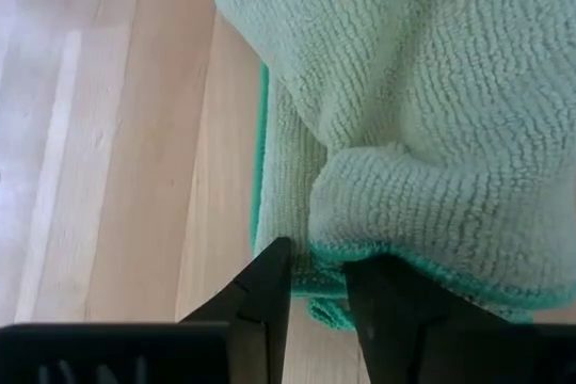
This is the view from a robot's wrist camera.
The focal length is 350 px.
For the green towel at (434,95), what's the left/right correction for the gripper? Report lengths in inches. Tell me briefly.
Roughly 1.1 in right.
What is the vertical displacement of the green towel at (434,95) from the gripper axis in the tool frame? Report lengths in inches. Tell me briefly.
Approximately 2.0 in up.
